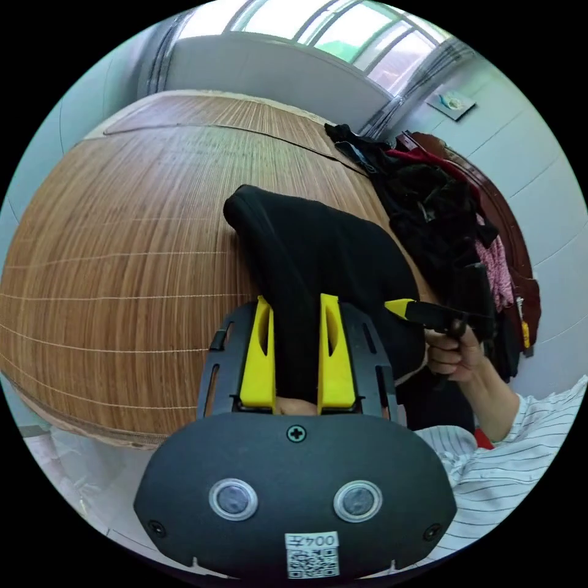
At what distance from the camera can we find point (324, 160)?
52.5 cm

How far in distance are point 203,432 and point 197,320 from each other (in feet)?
0.621

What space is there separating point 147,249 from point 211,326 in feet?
0.529

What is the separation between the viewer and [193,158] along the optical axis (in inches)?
11.33

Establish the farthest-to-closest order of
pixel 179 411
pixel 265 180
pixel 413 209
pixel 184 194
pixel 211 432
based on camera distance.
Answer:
pixel 413 209 > pixel 265 180 > pixel 184 194 > pixel 179 411 > pixel 211 432

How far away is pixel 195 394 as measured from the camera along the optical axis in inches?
6.67

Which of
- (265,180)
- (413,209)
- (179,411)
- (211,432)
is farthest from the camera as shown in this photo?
(413,209)

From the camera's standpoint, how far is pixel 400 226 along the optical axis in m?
0.529

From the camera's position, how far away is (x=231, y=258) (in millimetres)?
251

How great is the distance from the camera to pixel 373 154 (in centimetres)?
60.8

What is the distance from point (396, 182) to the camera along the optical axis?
61.8cm

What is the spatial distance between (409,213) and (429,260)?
0.812ft

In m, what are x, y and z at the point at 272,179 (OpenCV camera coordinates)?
(-0.061, -0.289, 0.359)

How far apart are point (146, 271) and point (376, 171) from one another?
3.067ft

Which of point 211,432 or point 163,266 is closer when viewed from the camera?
point 211,432

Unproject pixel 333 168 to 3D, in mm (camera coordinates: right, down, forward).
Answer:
(134, -482, 525)

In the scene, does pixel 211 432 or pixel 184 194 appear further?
pixel 184 194

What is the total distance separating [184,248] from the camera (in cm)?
22.5

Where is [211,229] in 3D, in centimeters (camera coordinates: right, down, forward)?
(-14.3, -11.5, 25.3)

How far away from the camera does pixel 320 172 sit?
47.2 centimetres

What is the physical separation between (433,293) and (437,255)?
0.141 m

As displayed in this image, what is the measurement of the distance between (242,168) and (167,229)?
0.795 feet

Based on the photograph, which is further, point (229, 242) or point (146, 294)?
point (229, 242)
